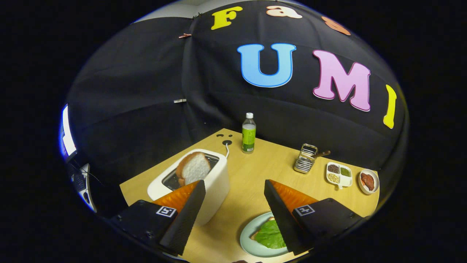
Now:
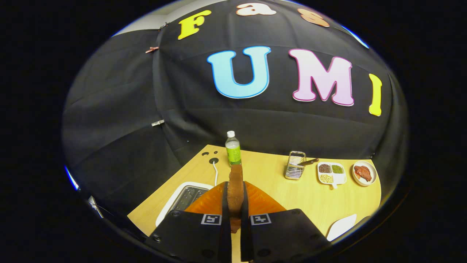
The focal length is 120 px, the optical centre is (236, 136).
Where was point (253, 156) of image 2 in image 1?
[266, 144]
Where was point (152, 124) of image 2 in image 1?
[174, 101]
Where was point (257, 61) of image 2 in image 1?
[282, 56]
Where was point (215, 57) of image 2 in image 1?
[245, 48]
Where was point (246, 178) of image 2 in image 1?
[256, 163]
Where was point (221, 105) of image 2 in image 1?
[244, 92]
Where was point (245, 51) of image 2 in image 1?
[273, 46]
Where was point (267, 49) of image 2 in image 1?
[293, 47]
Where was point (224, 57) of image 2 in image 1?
[253, 49]
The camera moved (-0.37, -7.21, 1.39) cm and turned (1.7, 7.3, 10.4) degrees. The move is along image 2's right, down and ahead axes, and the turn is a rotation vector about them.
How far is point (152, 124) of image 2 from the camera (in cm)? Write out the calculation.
Same point in image 1: (174, 101)
Lens distortion: too large to triangulate
Depth by eye ≈ 66.4 cm
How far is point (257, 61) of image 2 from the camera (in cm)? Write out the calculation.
Same point in image 1: (282, 56)
Lens distortion: too large to triangulate
Depth by eye ≈ 45.3 cm
